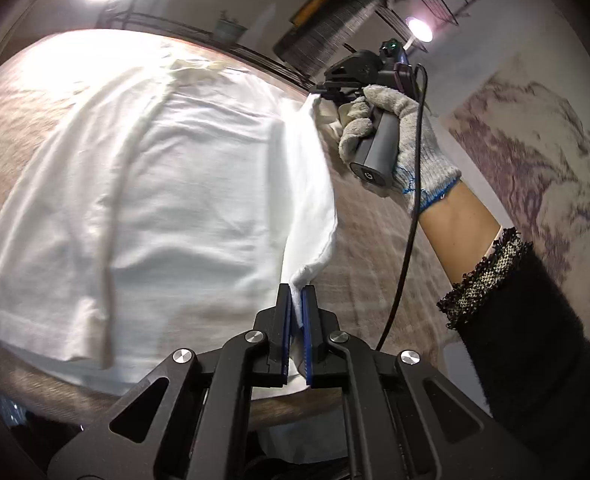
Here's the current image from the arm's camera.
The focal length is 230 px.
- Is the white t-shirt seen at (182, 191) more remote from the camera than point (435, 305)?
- no
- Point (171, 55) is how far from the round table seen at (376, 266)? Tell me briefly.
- Approximately 48.1 cm.
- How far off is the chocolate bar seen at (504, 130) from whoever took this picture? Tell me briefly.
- I don't see any chocolate bar in this image.
